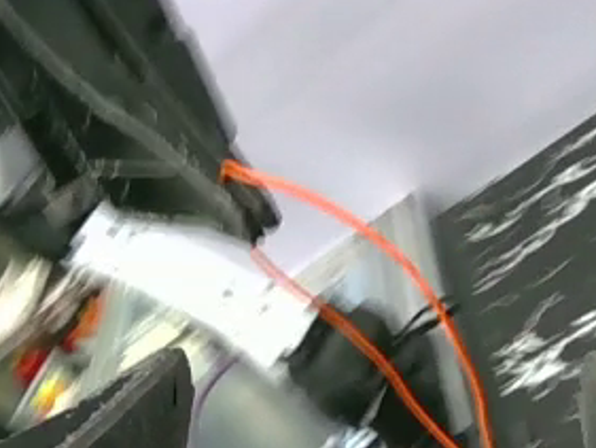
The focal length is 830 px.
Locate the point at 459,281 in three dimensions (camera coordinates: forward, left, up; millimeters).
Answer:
(779, -154, -55)

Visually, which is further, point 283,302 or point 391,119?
point 391,119

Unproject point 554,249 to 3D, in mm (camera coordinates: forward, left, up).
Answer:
(714, -226, -22)

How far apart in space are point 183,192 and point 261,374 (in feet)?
2.192

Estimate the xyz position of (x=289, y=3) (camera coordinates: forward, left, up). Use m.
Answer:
(0.807, 0.007, 0.210)

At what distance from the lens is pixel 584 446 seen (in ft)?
1.860

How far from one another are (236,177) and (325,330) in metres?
0.358

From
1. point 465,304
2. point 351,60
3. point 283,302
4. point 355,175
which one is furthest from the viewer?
point 355,175

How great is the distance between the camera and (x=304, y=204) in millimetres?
942

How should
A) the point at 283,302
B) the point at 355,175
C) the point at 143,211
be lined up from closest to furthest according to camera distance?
the point at 143,211 < the point at 283,302 < the point at 355,175

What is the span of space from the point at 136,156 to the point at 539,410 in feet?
1.457

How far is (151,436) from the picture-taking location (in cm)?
12.1

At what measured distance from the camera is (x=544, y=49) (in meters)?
0.828

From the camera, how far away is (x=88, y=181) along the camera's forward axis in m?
0.310

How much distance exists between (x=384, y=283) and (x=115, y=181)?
58.0 centimetres

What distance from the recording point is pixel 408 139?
89.3cm

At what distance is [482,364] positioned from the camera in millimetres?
691

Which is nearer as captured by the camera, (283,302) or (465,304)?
(283,302)

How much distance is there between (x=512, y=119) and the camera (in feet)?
2.876

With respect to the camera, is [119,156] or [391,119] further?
[391,119]

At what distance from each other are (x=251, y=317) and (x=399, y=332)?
0.115 m

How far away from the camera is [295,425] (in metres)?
0.816

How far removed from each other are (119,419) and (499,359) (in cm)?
60.9
